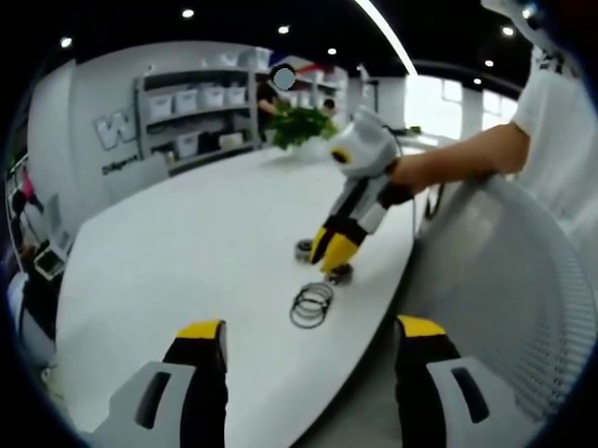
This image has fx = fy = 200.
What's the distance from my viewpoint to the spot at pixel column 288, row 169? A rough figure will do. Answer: 825mm
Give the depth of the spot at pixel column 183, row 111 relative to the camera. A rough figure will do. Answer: 1541mm
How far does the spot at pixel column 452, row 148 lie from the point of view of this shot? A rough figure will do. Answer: 228mm
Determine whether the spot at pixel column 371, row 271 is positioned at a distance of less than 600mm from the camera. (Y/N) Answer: Y
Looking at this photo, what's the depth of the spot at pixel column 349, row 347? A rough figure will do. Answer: 185mm
